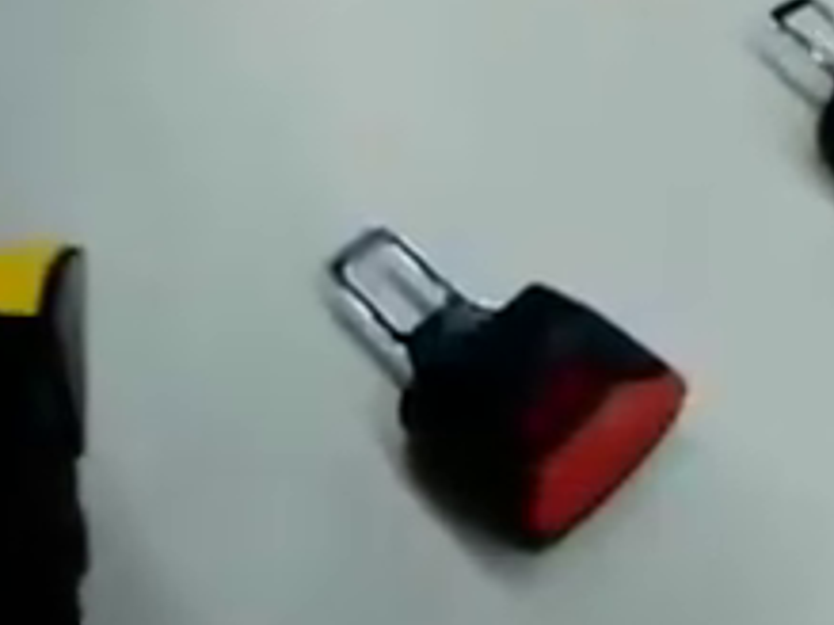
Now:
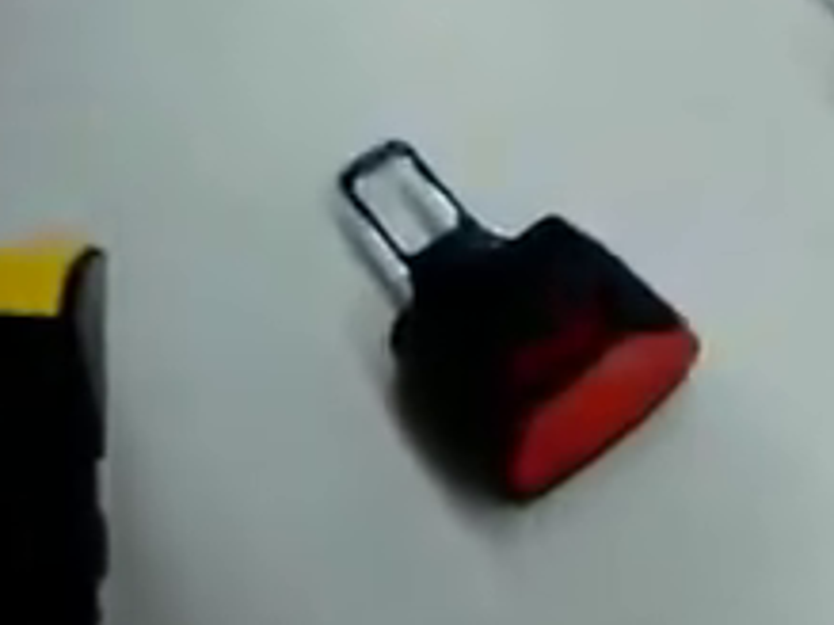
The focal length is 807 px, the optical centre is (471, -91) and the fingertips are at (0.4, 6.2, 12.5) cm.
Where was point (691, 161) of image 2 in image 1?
[653, 221]
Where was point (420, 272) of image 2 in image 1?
[417, 349]
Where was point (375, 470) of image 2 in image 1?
[395, 535]
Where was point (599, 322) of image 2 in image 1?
[594, 374]
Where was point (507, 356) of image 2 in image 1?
[516, 414]
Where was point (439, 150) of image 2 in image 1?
[416, 233]
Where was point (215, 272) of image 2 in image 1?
[217, 361]
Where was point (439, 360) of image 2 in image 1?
[447, 426]
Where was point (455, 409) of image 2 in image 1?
[467, 470]
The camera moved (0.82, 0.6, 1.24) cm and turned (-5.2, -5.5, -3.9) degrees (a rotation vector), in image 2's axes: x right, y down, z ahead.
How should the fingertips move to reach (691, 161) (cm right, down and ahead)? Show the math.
Match in image 1: (653, 221)
Lens distortion: large, but it mostly cancels out here
Corrected for the turn = (653, 221) rotated by (5.2, 5.5, 3.9) degrees = (710, 160)
Shift in x = 710 - 691 = 19 px
Pixels from centre = 710 - 471 = 239 px
Depth = (focal length * move right - pixels from centre * move ahead) / shift = (807 * 0.82 - 239 * 1.24) / 19 = (661.74 - 296.36) / 19 = 365.38 / 19 = 19.2 cm
Right of the camera: about 5.6 cm
Down from the camera: about 6.4 cm
Offset = (right, down, depth) - fingertips = (5.6, 6.4, 19.2) - (0.4, 6.2, 12.5) = (5.2, 0.2, 6.7) cm
Would the fingertips close on that exact spot? no
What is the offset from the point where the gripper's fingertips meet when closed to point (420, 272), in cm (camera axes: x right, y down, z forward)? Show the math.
Match in image 1: (417, 349)
Lens distortion: too large to triangulate
Depth by eye: about 15.4 cm
Right of the camera: about -1.0 cm
Down from the camera: about 7.5 cm
Offset = (right, down, depth) - fingertips = (-1.0, 7.5, 15.4) - (0.4, 6.2, 12.5) = (-1.4, 1.3, 2.9) cm
Would the fingertips close on that exact spot? no
